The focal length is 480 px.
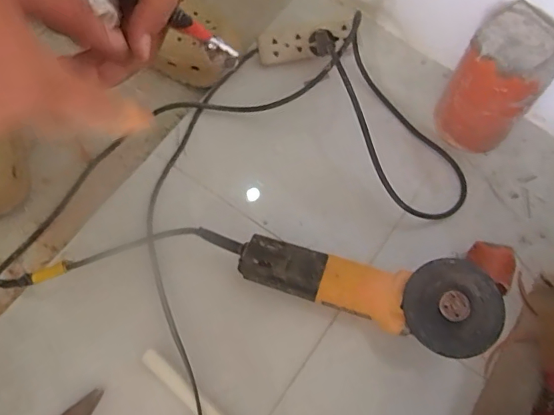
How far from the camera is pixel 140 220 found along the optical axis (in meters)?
0.62

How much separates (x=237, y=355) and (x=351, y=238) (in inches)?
8.06

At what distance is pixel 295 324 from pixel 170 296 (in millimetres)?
151

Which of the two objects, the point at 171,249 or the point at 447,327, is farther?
the point at 171,249

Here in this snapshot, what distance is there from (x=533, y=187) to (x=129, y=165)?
562 mm

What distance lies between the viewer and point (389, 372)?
55.6 centimetres

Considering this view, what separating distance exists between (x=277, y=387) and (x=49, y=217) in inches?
14.72

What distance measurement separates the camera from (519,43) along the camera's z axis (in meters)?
0.55

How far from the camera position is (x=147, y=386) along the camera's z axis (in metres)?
0.53

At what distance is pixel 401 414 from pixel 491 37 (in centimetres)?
43.7

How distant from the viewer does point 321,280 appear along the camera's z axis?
0.53 metres

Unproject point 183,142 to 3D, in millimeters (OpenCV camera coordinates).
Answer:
(-127, -87, 658)

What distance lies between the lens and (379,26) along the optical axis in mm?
754

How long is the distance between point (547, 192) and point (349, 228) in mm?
279

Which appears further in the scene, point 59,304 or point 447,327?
point 59,304

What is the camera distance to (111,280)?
59.3 centimetres

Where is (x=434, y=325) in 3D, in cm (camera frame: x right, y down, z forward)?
(16.0, 12.0, 48.2)

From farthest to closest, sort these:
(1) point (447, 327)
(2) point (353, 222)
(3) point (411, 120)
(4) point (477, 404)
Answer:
1. (3) point (411, 120)
2. (2) point (353, 222)
3. (4) point (477, 404)
4. (1) point (447, 327)

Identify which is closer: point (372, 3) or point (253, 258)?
point (253, 258)

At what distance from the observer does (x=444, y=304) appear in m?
0.49

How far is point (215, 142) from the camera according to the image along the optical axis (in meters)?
0.66

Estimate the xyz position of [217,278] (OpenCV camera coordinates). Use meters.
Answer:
(-0.072, 0.087, 0.584)

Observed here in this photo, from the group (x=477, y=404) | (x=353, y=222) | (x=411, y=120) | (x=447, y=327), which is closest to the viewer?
(x=447, y=327)
